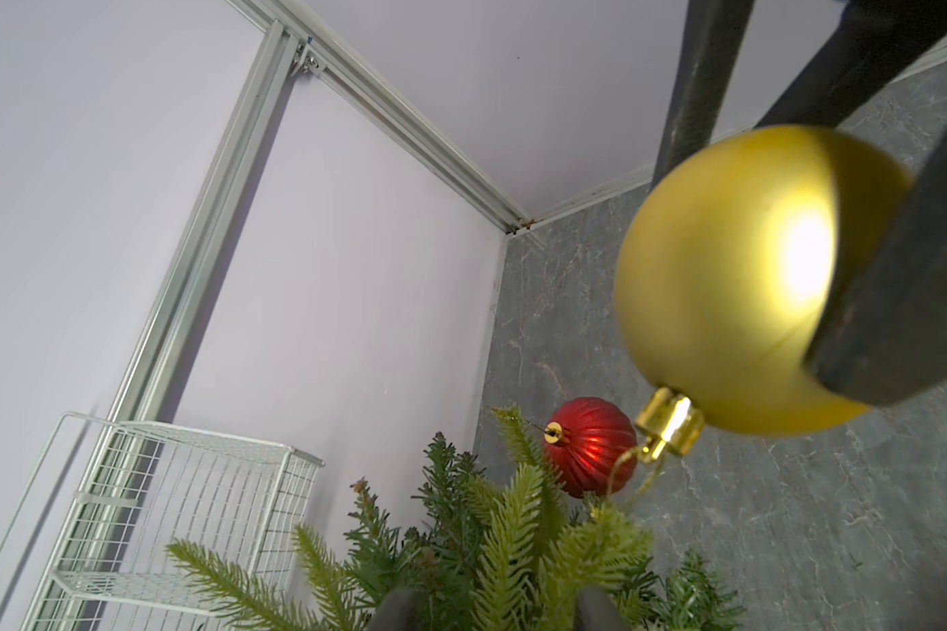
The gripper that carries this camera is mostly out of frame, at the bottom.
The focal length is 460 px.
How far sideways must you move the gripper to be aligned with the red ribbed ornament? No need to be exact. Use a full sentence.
To line the gripper up with the red ribbed ornament, it needs to move 2 in to the right.

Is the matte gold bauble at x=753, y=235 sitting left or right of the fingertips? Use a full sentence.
To center on the matte gold bauble, the arm must translate right.

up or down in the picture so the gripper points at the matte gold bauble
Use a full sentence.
To be aimed dead at the matte gold bauble, I should move in my camera view up.

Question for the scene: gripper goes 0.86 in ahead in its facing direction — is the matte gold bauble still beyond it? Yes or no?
no

